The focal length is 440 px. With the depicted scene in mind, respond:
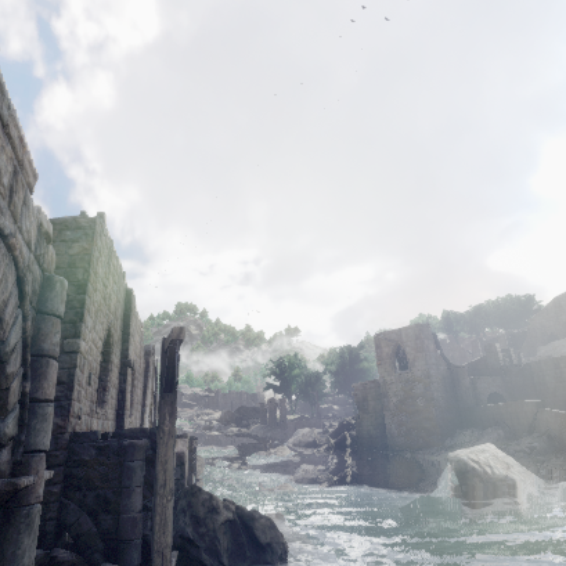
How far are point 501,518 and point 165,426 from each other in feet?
76.2

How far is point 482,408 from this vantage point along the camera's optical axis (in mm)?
41014

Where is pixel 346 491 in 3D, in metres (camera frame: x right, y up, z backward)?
(5.07, -16.17, -36.10)

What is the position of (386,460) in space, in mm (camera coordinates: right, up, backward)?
(9645, -16066, -42004)

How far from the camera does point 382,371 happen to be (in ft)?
154

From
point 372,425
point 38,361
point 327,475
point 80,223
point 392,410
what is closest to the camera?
point 38,361

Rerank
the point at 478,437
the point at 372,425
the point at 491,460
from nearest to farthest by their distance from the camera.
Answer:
the point at 491,460, the point at 478,437, the point at 372,425

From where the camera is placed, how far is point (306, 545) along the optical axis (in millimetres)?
17555

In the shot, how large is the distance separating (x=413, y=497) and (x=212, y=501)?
21.9 metres

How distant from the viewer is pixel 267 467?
4636 centimetres

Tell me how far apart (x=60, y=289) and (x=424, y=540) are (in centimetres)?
2237

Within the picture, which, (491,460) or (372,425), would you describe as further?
(372,425)

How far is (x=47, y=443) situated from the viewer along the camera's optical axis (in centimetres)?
655

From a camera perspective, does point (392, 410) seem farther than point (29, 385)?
Yes

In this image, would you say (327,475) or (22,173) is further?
(327,475)

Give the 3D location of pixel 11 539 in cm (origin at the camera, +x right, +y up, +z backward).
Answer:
(-335, -313, -588)

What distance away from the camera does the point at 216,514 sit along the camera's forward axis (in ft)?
47.9

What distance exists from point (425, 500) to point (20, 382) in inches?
935

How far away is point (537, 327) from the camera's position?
247 ft

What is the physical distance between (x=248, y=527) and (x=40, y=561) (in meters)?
7.23

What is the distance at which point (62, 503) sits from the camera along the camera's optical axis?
1020cm

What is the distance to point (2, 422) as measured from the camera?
5.50 m

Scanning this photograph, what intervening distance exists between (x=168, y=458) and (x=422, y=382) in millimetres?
39362
